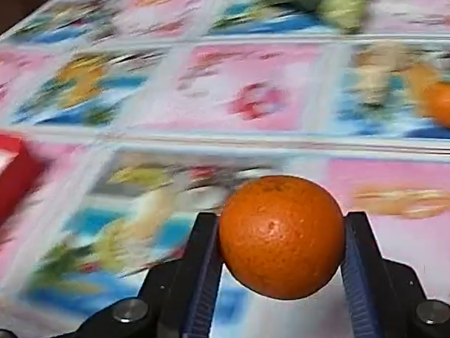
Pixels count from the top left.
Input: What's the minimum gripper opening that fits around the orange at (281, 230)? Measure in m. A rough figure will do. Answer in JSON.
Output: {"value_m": 0.03}
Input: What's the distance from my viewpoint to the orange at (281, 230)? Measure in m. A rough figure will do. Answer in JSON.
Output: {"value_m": 0.10}
